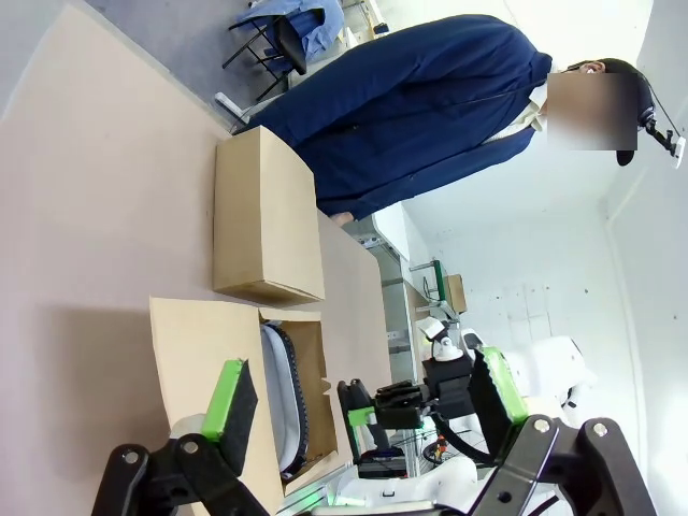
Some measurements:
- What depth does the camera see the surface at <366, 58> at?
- 28.5in.
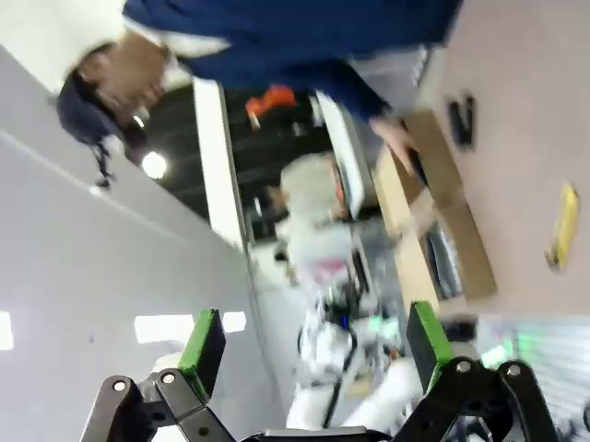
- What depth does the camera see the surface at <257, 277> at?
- 248.4in.
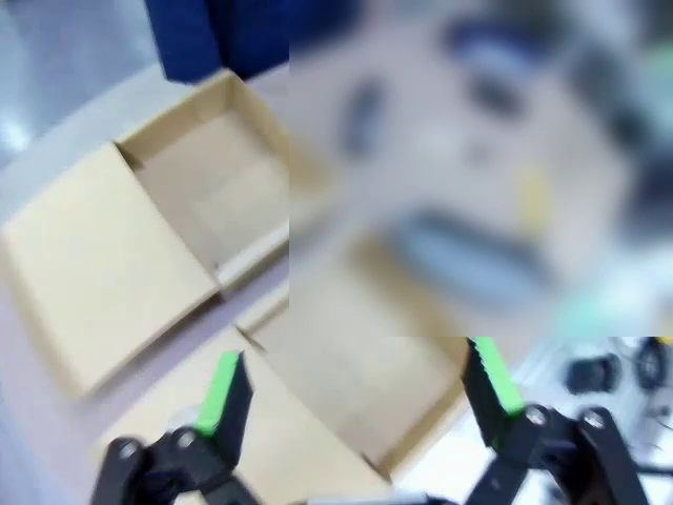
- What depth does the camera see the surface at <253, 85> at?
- 22.3in.
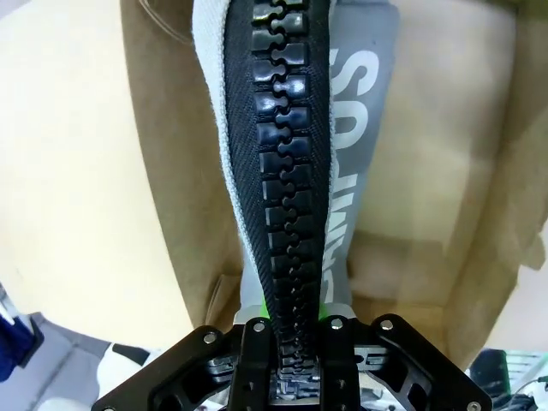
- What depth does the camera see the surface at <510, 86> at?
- 5.3in.
